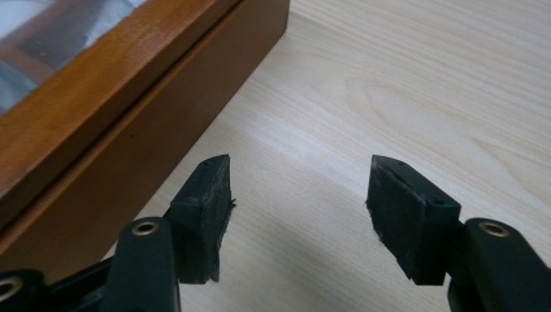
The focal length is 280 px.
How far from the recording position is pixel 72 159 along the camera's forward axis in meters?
0.087

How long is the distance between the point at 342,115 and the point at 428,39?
9.8cm

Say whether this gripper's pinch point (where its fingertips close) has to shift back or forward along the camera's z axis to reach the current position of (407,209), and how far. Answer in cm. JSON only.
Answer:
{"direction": "back", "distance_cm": 3.9}

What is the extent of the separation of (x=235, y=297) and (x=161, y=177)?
2.62 inches

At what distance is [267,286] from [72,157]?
9.1cm

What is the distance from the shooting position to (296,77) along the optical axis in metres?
0.180

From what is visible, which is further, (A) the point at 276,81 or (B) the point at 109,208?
(A) the point at 276,81

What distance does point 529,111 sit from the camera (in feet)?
0.579

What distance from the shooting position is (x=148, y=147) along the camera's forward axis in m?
0.118

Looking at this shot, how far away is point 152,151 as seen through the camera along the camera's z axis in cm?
12.2

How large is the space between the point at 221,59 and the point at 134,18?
4.1 cm

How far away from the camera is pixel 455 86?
18.3 centimetres

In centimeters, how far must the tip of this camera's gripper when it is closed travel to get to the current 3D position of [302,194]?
3.6

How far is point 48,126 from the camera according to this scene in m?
0.084

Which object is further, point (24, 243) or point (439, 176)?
point (439, 176)

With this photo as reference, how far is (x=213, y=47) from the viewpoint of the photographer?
0.125 meters

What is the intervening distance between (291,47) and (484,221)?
0.521 feet

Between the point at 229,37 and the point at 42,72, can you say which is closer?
the point at 42,72

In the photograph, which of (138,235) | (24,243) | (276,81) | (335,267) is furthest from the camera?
(276,81)

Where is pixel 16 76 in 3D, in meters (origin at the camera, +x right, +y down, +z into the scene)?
(-0.099, -0.030, 0.107)

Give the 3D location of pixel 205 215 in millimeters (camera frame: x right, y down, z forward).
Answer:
(-17, 15, 71)

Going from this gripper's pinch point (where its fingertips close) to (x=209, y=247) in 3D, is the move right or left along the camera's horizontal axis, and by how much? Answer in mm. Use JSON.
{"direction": "left", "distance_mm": 26}

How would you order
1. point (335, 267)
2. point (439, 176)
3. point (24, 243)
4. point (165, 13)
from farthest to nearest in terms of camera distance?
point (439, 176), point (335, 267), point (165, 13), point (24, 243)

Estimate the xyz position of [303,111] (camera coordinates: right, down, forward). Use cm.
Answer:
(1.7, -2.6, 16.9)

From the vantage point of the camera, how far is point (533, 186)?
152 mm

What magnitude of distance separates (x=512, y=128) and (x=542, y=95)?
39 mm

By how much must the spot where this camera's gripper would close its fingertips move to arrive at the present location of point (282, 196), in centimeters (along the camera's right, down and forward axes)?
(-0.5, 1.5, 3.2)
